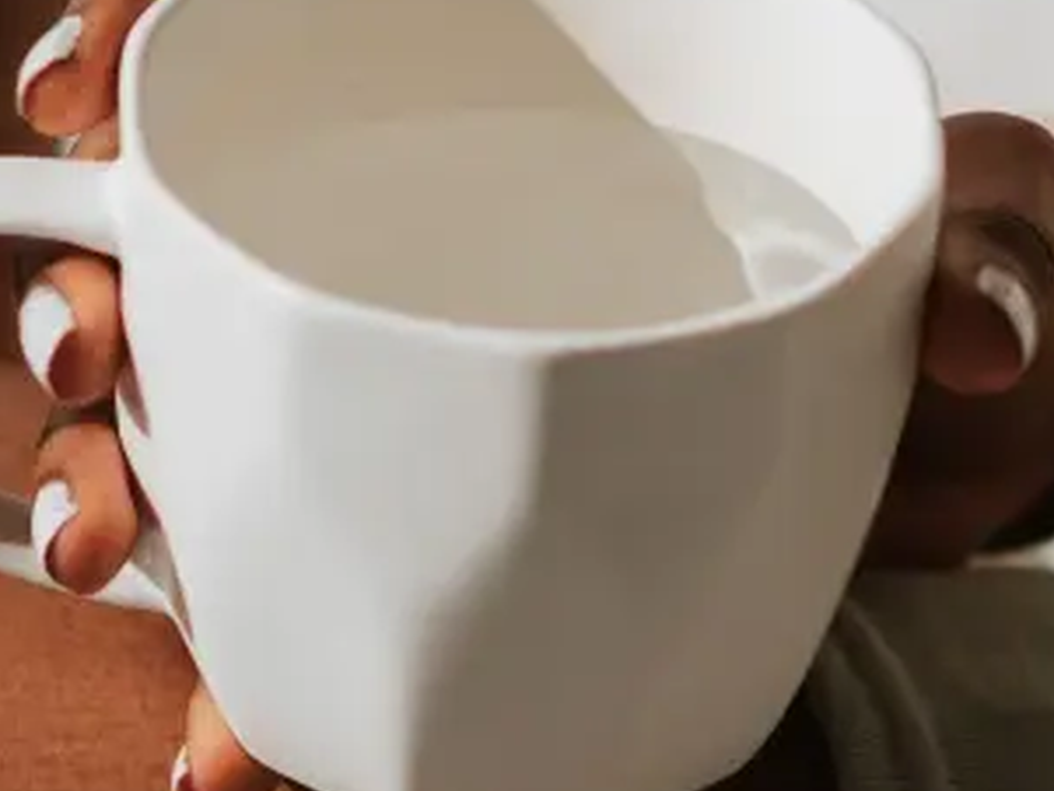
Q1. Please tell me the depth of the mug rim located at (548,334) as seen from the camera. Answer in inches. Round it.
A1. I'd estimate 18 in.

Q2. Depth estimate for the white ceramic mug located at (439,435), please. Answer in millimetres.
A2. Somewhere near 456 mm.

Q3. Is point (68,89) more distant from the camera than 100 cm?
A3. No

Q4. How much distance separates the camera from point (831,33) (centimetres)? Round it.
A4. That's 51 cm.

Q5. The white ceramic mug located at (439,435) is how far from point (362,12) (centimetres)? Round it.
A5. I get 8 cm.

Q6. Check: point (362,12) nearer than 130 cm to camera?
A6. Yes

